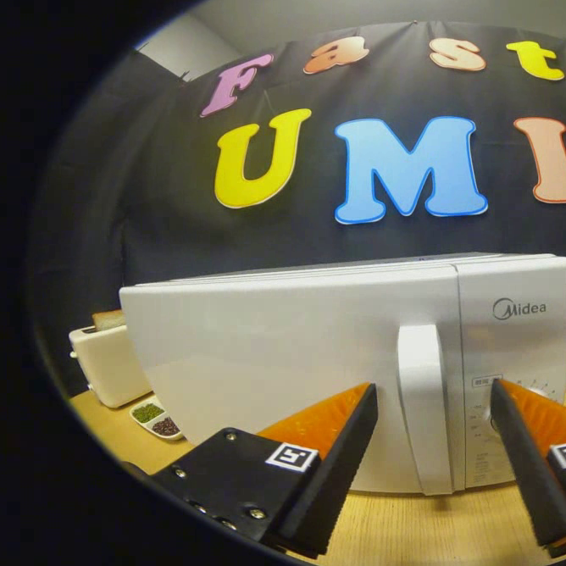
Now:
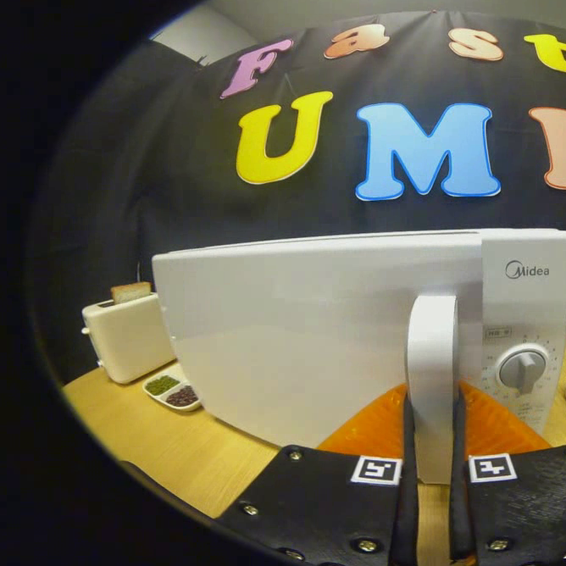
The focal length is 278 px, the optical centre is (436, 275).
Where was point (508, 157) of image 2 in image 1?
[494, 171]
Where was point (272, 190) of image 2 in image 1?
[251, 214]
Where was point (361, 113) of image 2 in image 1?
[340, 131]
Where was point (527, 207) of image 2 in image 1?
[516, 223]
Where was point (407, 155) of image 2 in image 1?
[388, 174]
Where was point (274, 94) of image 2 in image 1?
[253, 112]
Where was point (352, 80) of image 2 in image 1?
[332, 96]
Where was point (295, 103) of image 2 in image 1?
[273, 122]
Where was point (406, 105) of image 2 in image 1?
[386, 121]
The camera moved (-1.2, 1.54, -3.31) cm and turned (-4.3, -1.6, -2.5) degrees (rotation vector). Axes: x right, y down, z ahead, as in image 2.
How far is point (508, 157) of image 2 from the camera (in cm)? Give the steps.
Match in image 1: (494, 171)
Lens distortion: too large to triangulate
Estimated depth ≈ 61.0 cm
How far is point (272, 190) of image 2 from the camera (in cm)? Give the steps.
Match in image 1: (251, 214)
Lens distortion: too large to triangulate
Estimated depth ≈ 59.3 cm
